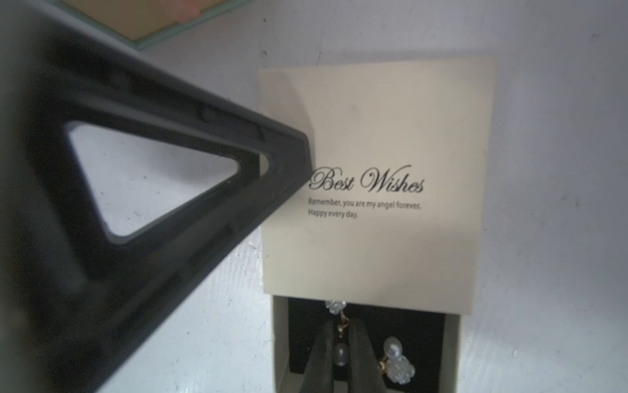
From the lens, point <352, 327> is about 8.6 cm away.
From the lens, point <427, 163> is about 7.6 cm away.
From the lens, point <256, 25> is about 10.9 cm away.
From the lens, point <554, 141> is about 9.1 cm away.
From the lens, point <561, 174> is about 9.2 cm away.
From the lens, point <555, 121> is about 9.0 cm away.
